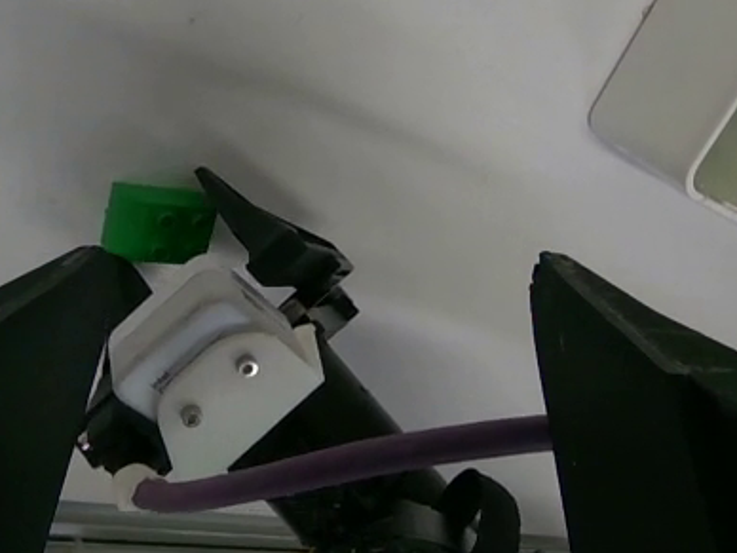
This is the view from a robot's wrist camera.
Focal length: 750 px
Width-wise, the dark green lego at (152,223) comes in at 4.9 cm.
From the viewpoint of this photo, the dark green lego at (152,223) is 34.5 cm away.
